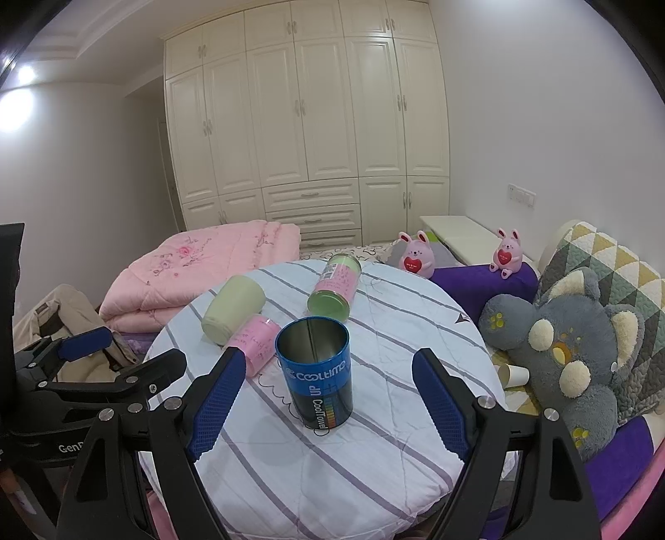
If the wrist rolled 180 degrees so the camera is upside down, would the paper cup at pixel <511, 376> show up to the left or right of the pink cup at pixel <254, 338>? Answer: Left
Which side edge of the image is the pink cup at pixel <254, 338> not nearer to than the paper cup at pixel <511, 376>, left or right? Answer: Right
